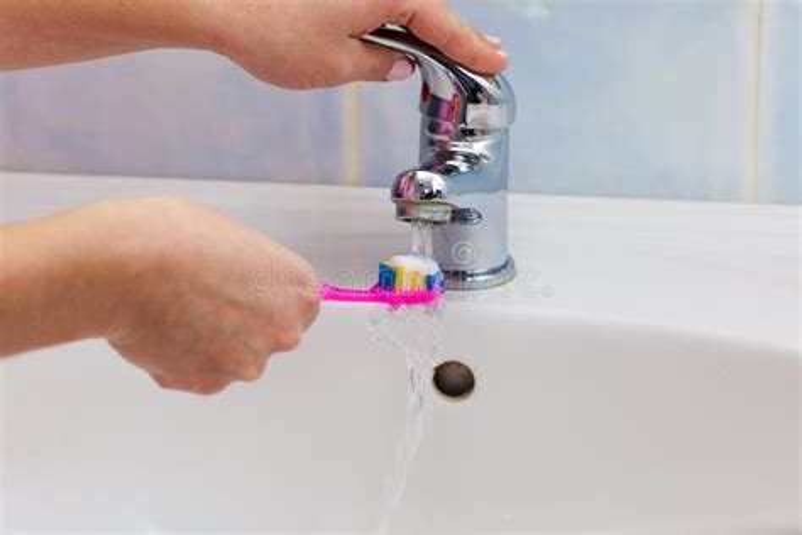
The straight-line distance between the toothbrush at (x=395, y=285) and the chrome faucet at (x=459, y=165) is 6.9cm.
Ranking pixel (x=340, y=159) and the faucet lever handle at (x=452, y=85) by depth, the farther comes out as pixel (x=340, y=159).
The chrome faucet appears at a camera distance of 90.9cm.
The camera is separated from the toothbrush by 90.0cm.
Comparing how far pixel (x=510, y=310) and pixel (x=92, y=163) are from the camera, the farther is pixel (x=92, y=163).
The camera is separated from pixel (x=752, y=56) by 98.0cm.
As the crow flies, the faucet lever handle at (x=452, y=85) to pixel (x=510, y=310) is 11.8cm.
